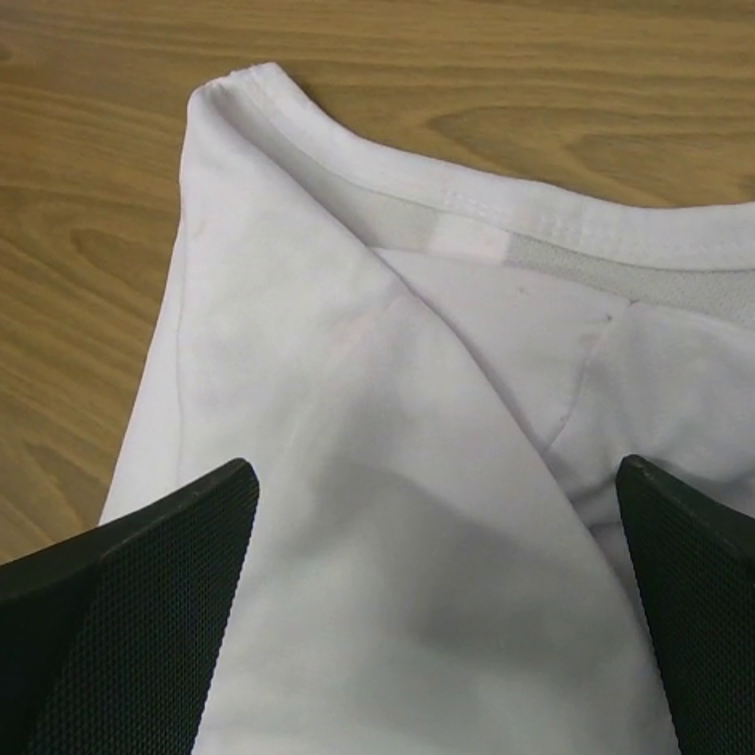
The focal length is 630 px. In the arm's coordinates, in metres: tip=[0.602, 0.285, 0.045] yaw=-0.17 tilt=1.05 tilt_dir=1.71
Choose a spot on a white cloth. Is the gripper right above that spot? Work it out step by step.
White cloth: at (434, 347)
Going straight down, the gripper lands at: (462, 468)
Gap right in the image ≈ -0.008 m
Gap up in the image ≈ 0.032 m
Image right, in the arm's axes = (cos(yaw), sin(yaw)) = (cos(-0.17), sin(-0.17)) = (0.986, -0.169)
Image up, in the arm's axes = (-sin(yaw), cos(yaw)) = (0.169, 0.986)
Move = gap right × image right + gap up × image up = -0.008 × (0.986, -0.169) + 0.032 × (0.169, 0.986) = (-0.002, 0.033) m
Goal = tip + move = (0.602, 0.285) + (-0.002, 0.033) = (0.600, 0.318) m
Distance to move = √((-0.002)² + 0.033²) = 0.033 m
Lined up (within 0.02 m)? 0.033 ≥ 0.02, so no
